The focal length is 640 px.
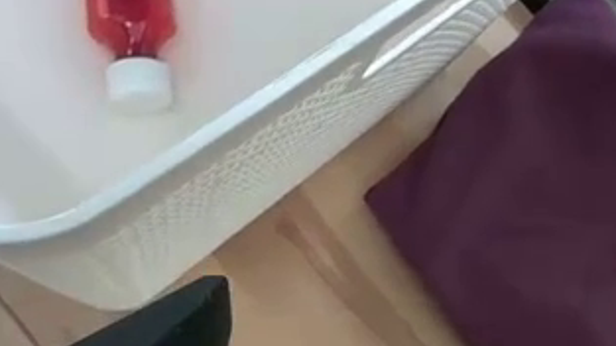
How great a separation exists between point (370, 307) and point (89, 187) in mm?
153

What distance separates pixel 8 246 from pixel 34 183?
231 millimetres

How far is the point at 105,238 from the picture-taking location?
0.135m

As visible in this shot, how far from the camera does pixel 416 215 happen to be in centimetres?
33.2

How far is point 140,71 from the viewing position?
1.088ft

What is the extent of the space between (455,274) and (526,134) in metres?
0.081

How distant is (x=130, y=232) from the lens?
0.148 metres

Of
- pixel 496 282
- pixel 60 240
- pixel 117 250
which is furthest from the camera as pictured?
pixel 496 282

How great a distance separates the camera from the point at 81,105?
0.341m

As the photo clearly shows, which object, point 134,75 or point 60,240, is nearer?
point 60,240

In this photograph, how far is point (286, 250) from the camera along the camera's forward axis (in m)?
0.340

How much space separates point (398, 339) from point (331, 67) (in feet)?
0.743

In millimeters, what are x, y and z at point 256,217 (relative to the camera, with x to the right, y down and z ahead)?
(-25, 23, 337)

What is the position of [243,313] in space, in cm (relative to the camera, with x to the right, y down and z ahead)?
(-3.1, 7.1, 32.5)

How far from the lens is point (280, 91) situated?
0.427 feet

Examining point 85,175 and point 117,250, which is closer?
point 117,250

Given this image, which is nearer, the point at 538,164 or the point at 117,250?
the point at 117,250

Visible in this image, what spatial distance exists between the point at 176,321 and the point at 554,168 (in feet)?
0.891

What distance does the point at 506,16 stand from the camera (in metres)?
0.415

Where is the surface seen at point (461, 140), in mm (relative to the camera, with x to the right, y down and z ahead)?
(81, -17, 329)

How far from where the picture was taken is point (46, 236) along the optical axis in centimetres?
11.2

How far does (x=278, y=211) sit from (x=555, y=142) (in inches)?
5.90

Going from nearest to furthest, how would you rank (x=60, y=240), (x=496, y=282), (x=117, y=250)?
(x=60, y=240), (x=117, y=250), (x=496, y=282)
